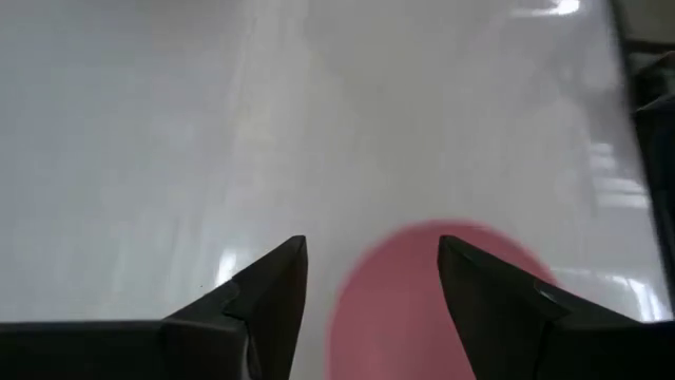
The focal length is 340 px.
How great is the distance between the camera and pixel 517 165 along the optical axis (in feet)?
1.174

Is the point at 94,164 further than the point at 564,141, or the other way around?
the point at 564,141

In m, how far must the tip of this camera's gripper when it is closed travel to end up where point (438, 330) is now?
0.203

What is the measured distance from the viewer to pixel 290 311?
0.084 m

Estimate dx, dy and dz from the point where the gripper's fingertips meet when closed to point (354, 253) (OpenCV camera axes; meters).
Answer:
(0.002, 0.033, 0.186)

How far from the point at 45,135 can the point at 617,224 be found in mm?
550

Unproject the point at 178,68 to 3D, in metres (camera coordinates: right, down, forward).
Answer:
(-0.163, -0.126, 0.341)

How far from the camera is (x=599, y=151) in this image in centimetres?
37.9

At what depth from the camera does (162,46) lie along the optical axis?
13.67 inches

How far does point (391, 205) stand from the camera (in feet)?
1.043

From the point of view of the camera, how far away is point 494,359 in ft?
0.245

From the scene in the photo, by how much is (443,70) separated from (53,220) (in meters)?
0.399

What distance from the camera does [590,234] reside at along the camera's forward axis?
0.340 meters

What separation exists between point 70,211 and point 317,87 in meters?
0.246

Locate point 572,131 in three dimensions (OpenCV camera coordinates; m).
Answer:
(0.263, -0.071, 0.385)

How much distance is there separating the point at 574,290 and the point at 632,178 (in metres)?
0.160

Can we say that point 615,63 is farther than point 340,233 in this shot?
Yes

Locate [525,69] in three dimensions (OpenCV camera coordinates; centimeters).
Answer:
(22.2, -15.0, 40.8)

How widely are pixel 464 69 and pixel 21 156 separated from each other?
44.0 centimetres

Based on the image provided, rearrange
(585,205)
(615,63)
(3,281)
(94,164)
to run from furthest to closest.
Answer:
(615,63)
(585,205)
(94,164)
(3,281)

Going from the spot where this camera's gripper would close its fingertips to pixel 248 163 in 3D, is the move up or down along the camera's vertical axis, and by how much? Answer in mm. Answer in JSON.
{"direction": "up", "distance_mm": 47}

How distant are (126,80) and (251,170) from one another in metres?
0.154

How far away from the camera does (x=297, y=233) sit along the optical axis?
29.5 cm

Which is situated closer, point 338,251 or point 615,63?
point 338,251

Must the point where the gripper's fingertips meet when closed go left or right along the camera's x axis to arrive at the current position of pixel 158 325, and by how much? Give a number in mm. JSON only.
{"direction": "left", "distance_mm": 29}

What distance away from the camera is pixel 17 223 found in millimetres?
261

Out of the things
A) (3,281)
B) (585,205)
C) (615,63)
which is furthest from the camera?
(615,63)
